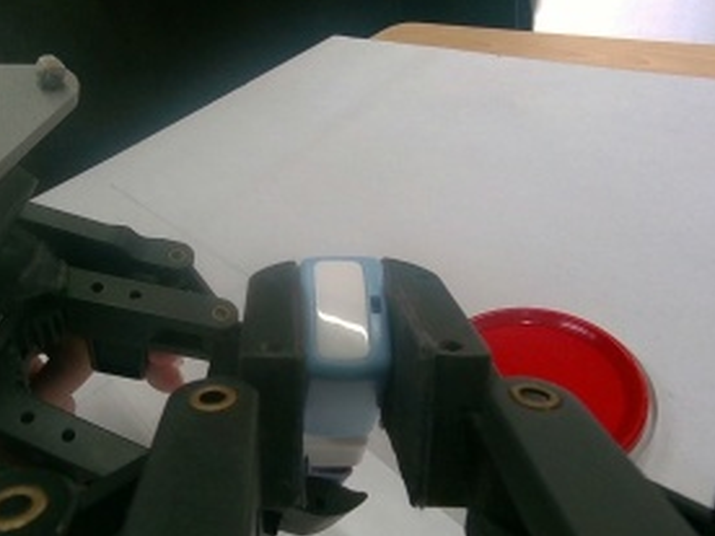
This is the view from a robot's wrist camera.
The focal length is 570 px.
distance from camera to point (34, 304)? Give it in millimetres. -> 129 mm
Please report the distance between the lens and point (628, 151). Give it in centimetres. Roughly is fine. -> 34 cm
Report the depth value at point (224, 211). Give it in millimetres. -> 369 mm
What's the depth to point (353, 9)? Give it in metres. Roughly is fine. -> 1.27 m
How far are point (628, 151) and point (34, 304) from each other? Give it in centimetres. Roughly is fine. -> 32 cm
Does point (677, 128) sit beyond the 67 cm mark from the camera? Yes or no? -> no
